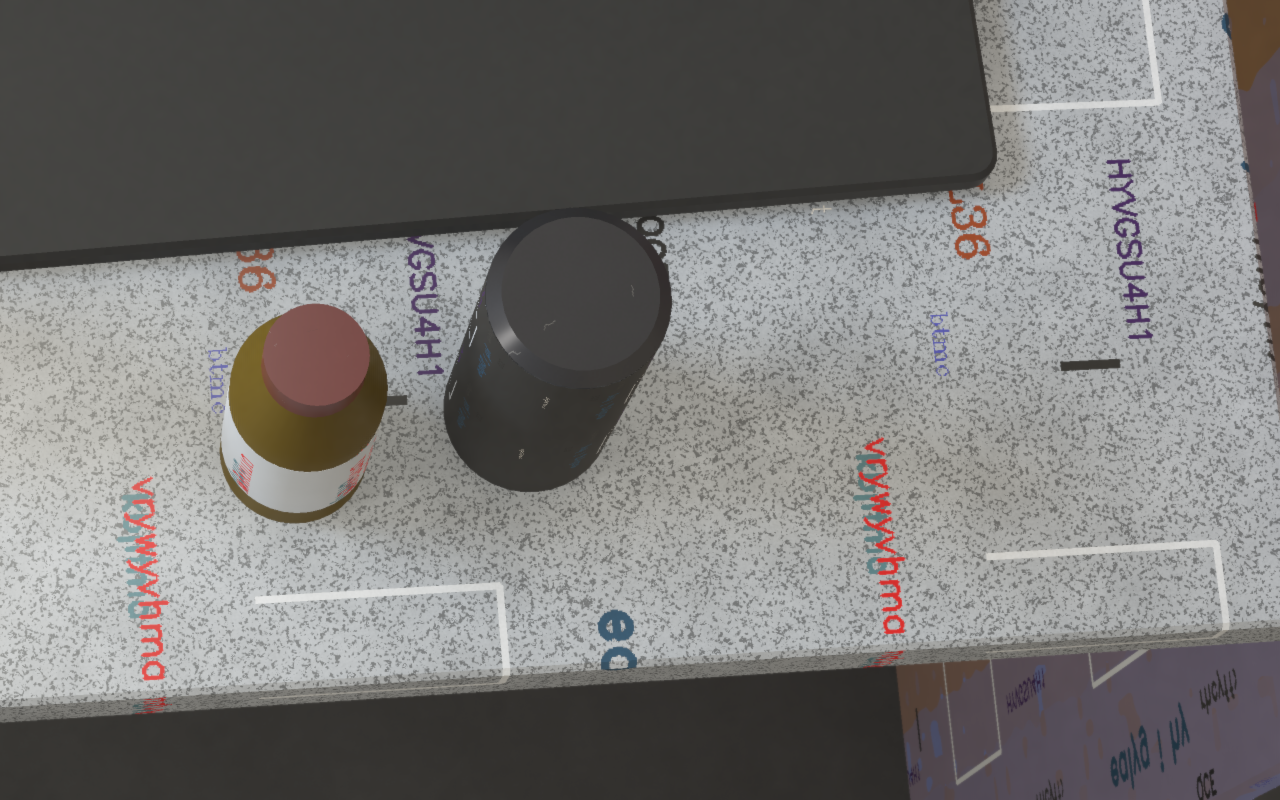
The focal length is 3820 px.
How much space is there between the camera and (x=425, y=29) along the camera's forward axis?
121.5 cm

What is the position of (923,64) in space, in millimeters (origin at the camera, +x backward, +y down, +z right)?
(-1236, -109, 92)

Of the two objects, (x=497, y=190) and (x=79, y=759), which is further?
(x=79, y=759)

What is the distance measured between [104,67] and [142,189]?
4.2 centimetres

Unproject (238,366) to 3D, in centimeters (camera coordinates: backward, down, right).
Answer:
(-110.5, -1.0, -11.6)

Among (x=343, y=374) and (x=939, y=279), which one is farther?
(x=939, y=279)

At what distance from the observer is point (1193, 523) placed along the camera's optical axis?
1.222m

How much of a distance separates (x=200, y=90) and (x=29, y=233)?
0.071 metres

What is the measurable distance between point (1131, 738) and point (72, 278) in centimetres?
62.8

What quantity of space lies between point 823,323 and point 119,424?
0.741ft

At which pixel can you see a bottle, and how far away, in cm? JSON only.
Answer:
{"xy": [302, 414], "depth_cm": 108.4}

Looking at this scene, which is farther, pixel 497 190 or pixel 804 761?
pixel 804 761

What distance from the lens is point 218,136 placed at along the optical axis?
1196 mm

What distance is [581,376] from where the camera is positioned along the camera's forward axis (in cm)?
106.7

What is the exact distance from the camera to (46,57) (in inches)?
47.01

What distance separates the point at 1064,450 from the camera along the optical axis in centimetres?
122.2

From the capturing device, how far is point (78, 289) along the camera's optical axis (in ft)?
3.901

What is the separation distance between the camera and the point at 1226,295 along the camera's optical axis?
4.081 ft
